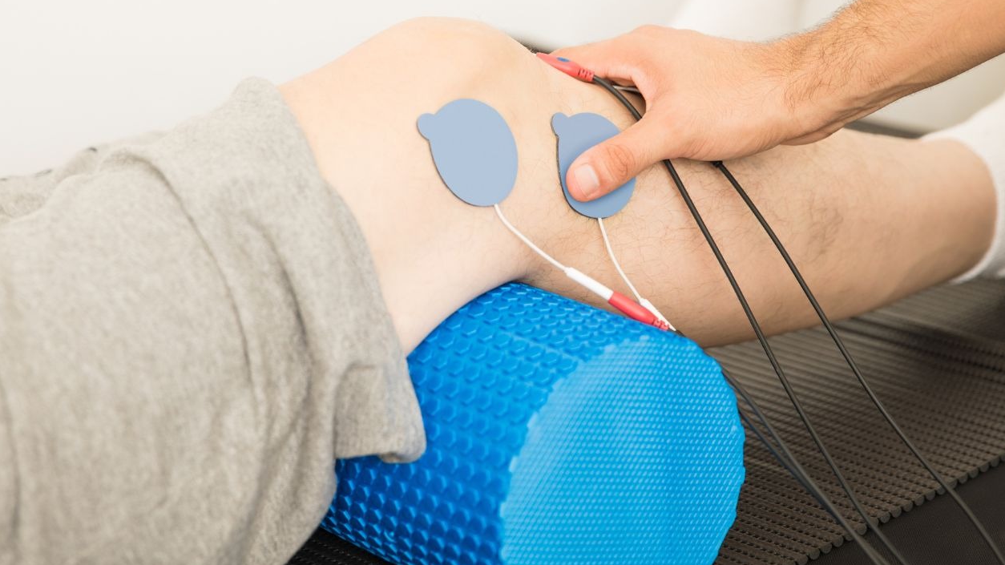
Q: What is the distance between the camera and the white electrode lead wire at pixel 626,275 in cm? Answer in JSON.
A: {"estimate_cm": 65.6}
